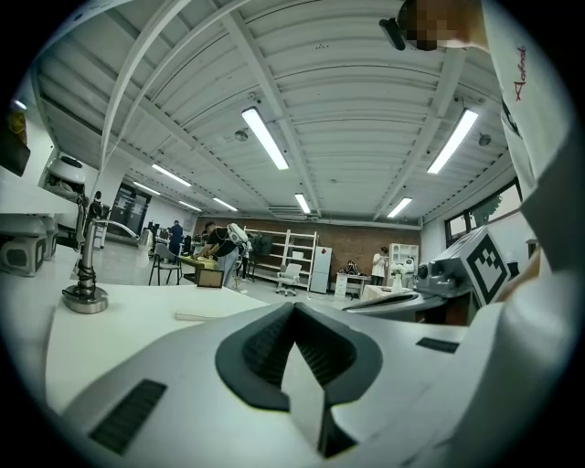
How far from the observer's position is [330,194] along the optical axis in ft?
11.90

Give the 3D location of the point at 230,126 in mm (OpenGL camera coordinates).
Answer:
(-976, 1712, -1826)

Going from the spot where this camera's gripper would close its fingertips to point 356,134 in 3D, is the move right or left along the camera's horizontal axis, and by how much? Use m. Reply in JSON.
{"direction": "right", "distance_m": 0.958}

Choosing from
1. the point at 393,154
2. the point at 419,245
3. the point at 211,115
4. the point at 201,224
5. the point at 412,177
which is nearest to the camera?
the point at 211,115

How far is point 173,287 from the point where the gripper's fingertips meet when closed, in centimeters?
77.4

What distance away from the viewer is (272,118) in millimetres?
1654

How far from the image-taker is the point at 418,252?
3.71m

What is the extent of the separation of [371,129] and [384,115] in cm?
28.3

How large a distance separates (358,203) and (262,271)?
393.5cm

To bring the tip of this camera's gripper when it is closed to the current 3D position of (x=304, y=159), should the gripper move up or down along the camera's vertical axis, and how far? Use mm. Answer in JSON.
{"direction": "up", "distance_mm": 1390}

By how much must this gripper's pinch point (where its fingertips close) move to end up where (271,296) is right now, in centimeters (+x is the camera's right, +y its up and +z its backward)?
(-45.3, -149.3, -295.9)

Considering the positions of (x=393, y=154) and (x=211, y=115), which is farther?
(x=393, y=154)

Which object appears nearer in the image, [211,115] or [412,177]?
[211,115]

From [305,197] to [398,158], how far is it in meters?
2.66

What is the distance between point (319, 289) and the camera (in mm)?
4091

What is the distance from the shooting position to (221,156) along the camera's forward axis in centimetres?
263.1

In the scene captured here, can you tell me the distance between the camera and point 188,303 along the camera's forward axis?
1.504 feet

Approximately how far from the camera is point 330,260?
13.936ft

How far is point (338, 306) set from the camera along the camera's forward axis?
3.03 meters

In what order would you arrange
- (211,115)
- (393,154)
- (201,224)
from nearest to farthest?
(211,115) < (393,154) < (201,224)

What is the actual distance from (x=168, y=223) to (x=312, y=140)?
5655mm

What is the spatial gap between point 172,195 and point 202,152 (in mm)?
3294

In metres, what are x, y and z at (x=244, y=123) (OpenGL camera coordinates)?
(-0.722, 1.686, -1.778)

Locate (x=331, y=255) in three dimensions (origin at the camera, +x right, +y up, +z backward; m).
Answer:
(1.382, -0.822, -4.555)

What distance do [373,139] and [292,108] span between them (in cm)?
125.8

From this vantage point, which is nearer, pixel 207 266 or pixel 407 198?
pixel 207 266

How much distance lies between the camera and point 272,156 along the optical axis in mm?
2011
